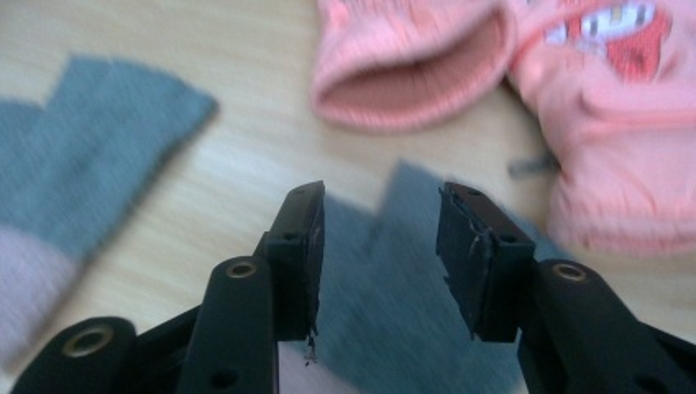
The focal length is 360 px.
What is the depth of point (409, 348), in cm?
13.6
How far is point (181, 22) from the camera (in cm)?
22.7
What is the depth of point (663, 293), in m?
0.157
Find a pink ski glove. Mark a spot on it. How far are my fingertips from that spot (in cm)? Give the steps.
Where the fingertips would meet: pixel (375, 217), depth ≈ 11.2 cm
Pink ski glove: pixel (414, 54), depth ≈ 15.1 cm
Forward = object depth - fingertip depth = 15.1 - 11.2 = 3.9 cm
Right of the fingertips ≈ 2.0 cm
Down from the fingertips ≈ -6.7 cm
Straight-line distance = √(forward² + right² + down²) = √(3.9² + 2.0² + (-6.7)²) = 8.0 cm
